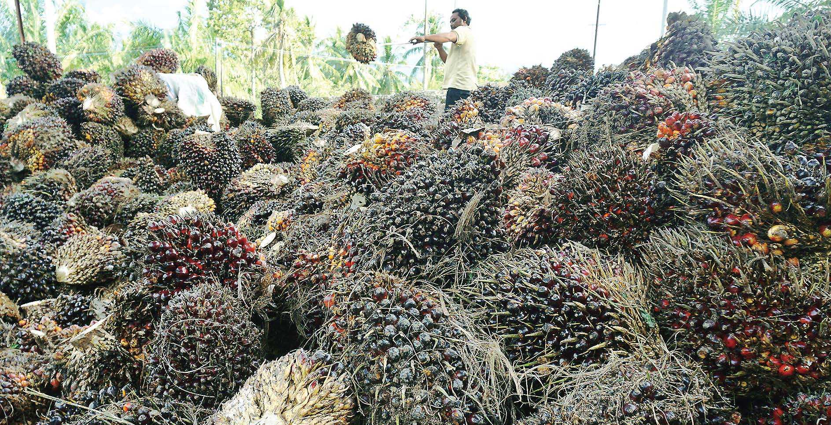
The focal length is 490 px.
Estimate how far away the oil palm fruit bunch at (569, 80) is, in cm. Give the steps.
Edges: (554, 100), (591, 71)
Actual size ≈ 33.1 cm
Size in pixels = √((591 - 554)² + (100 - 71)²) = 47 px
Distance from the camera = focal length × actual size / size in pixels = 490 × 33.1 / 47 = 345.1 cm
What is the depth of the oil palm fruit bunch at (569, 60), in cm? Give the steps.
Edges: (552, 63), (594, 62)
Actual size ≈ 34.1 cm
Size in pixels = √((594 - 552)² + (63 - 62)²) = 42 px
Distance from the camera = focal length × actual size / size in pixels = 490 × 34.1 / 42 = 397.8 cm
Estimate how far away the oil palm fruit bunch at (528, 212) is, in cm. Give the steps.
Edges: (528, 168), (527, 246)
Actual size ≈ 32.0 cm
Size in pixels = √((528 - 527)² + (246 - 168)²) = 78 px
Distance from the camera = focal length × actual size / size in pixels = 490 × 32.0 / 78 = 201.0 cm
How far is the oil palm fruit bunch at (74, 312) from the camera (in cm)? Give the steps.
Edges: (53, 318), (95, 318)
Actual size ≈ 23.7 cm
Size in pixels = 95 - 53 = 42 px
Distance from the camera = focal length × actual size / size in pixels = 490 × 23.7 / 42 = 276.5 cm
